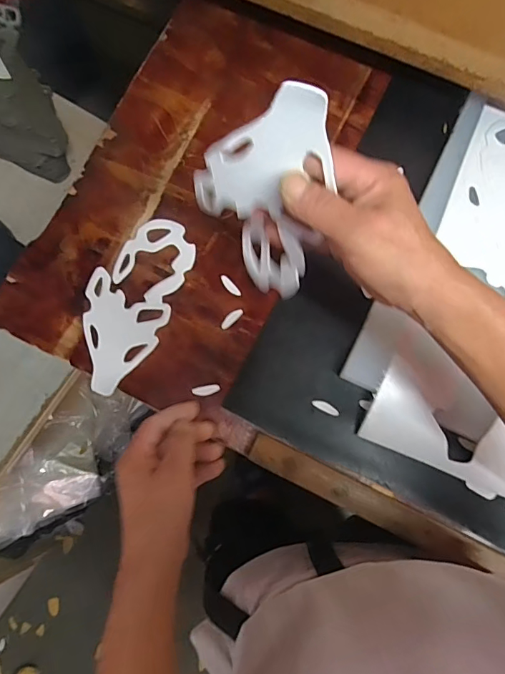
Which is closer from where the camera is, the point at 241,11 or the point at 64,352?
the point at 64,352

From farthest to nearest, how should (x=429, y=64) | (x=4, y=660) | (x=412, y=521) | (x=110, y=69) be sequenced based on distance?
(x=4, y=660), (x=110, y=69), (x=429, y=64), (x=412, y=521)

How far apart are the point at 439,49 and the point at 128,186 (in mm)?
416

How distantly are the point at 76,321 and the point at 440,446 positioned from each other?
0.451 metres

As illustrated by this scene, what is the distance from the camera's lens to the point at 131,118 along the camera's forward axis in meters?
0.623

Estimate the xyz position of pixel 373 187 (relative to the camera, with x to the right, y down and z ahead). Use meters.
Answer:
(0.077, -0.096, 0.294)

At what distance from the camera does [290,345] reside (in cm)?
56.7

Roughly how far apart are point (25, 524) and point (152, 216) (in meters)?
0.758

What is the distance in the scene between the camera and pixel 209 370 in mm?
551

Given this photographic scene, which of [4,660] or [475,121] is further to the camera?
[4,660]

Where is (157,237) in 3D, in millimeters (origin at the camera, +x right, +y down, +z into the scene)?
(-120, -126, 584)

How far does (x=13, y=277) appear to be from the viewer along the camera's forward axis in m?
0.570

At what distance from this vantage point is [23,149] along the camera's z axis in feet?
2.285

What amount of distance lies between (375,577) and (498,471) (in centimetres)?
21.2

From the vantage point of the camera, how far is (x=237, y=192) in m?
0.345

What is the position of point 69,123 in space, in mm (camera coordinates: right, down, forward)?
(-307, -358, 769)

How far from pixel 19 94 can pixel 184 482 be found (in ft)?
1.878

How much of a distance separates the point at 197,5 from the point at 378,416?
63.2 cm

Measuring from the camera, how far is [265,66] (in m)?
0.639

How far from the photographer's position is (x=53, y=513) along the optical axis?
3.339 ft

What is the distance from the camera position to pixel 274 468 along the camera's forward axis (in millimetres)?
511

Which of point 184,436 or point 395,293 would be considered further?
point 184,436

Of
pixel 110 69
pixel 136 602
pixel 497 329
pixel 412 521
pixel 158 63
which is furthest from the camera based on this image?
pixel 110 69
